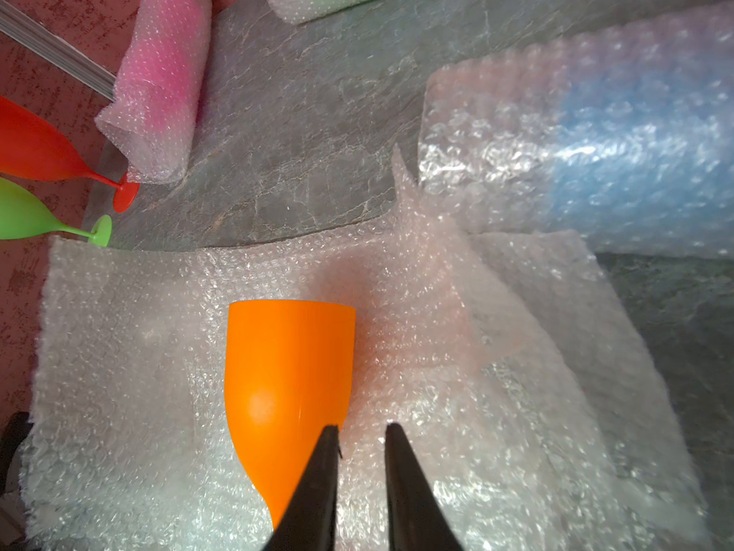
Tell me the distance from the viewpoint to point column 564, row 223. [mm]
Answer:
139 mm
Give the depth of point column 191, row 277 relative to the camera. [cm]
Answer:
33.7 cm
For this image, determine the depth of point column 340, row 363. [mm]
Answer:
185 mm
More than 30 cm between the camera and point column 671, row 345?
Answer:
no
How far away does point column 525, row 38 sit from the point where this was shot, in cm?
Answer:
23.3 cm
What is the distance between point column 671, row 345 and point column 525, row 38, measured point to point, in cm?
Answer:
21.3 cm
